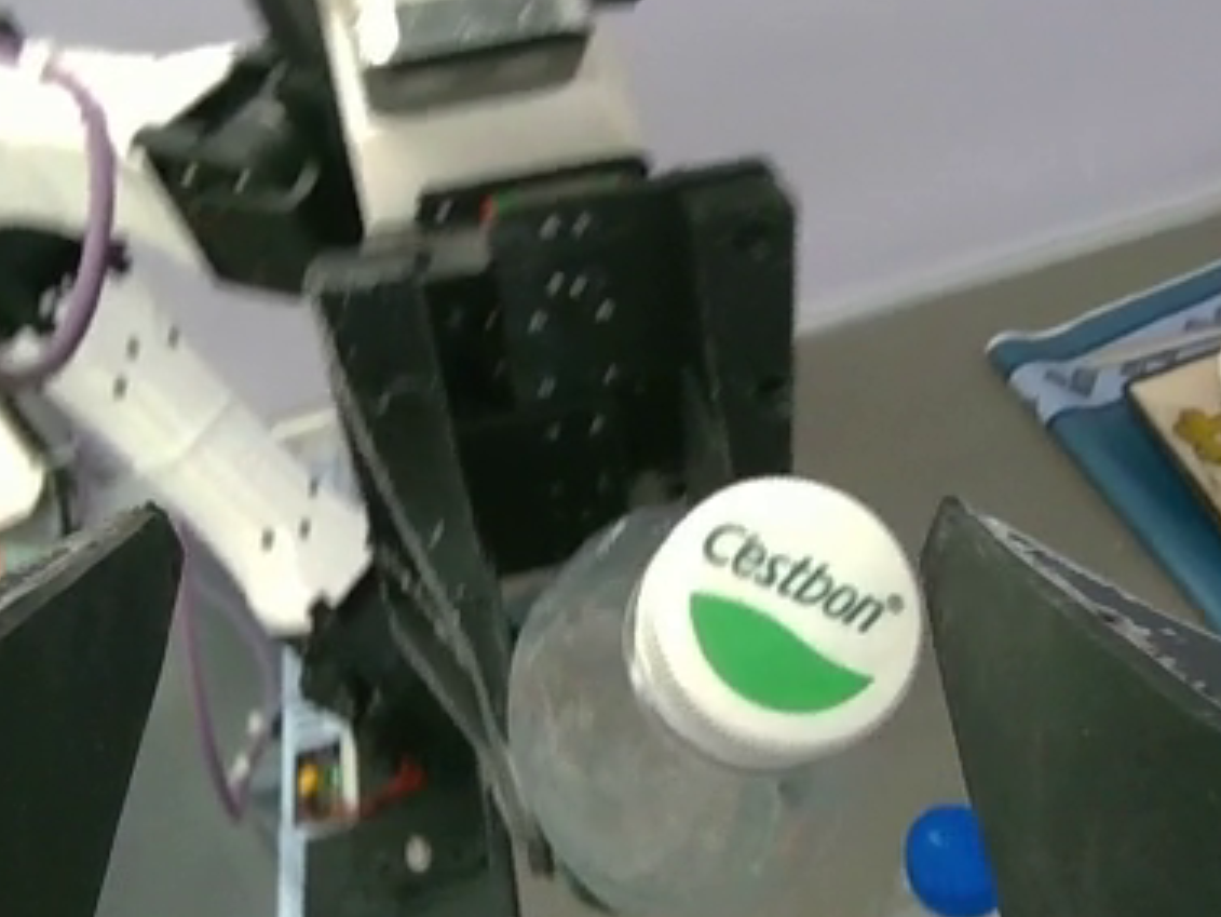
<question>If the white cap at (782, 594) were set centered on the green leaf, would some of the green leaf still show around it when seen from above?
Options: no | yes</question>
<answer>no</answer>
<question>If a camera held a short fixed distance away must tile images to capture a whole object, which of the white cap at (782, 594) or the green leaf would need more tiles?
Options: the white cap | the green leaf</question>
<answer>the white cap</answer>
